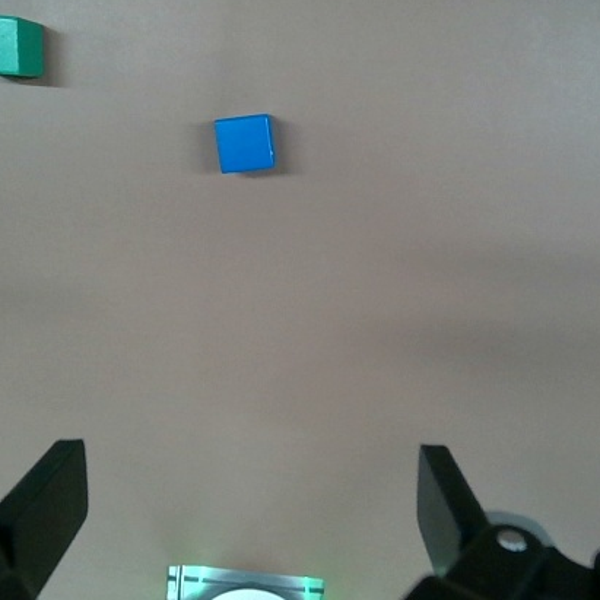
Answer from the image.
Q: A speaker who always confuses left and right asks for 'the left one' of the green block seen at (3, 45) and the blue block seen at (245, 143) in this picture. Which do they actually want, the blue block seen at (245, 143) or the green block seen at (3, 45)?
A: The blue block
Q: Would a gripper starting at the left edge of the image have less or more risk of hitting the green block seen at (3, 45) than one at the right edge?
A: More
